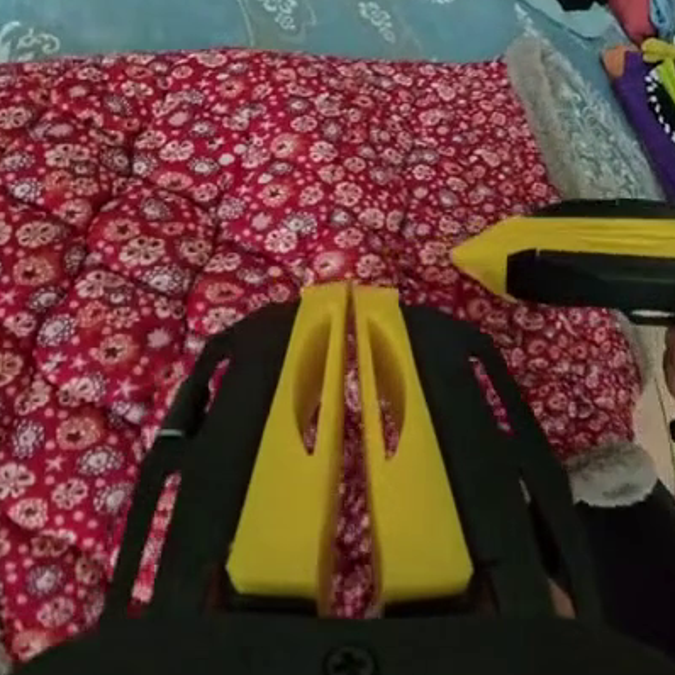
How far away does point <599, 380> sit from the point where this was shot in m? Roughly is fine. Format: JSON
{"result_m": 0.34}
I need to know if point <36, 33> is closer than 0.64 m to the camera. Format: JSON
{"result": true}
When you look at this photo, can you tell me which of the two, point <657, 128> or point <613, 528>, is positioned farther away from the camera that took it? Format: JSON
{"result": "point <657, 128>"}
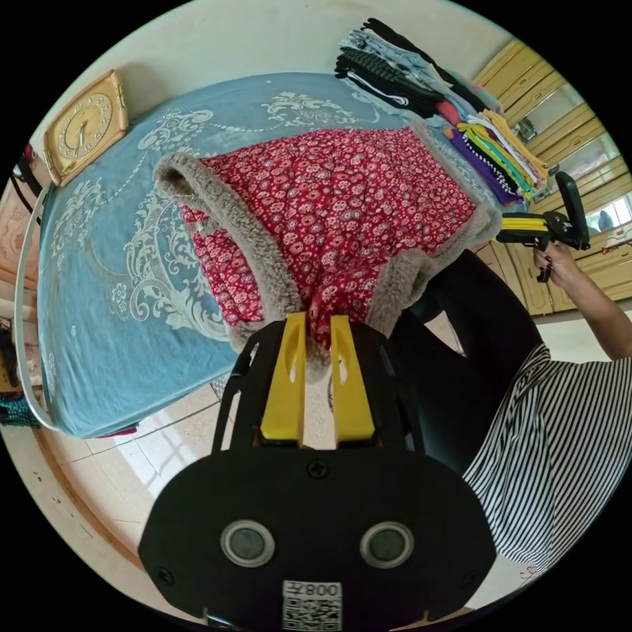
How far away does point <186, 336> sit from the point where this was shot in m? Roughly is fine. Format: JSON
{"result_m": 0.30}
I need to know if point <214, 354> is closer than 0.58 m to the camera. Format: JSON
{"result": true}
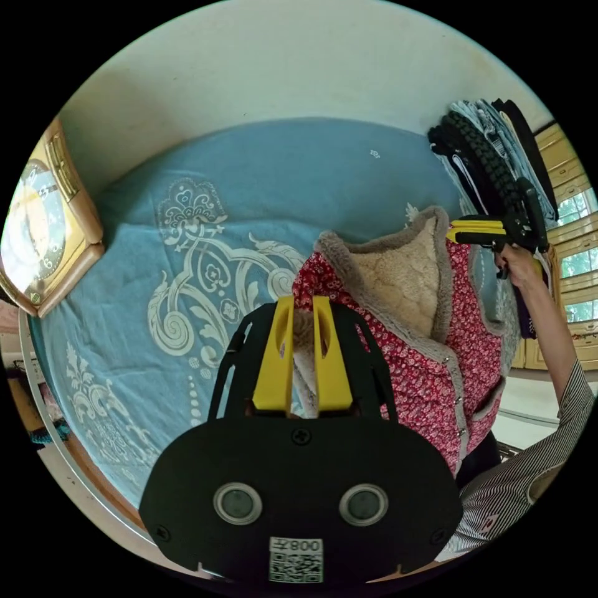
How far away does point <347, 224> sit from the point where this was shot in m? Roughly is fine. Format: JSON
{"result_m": 0.29}
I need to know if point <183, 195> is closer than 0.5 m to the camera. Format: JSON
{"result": true}
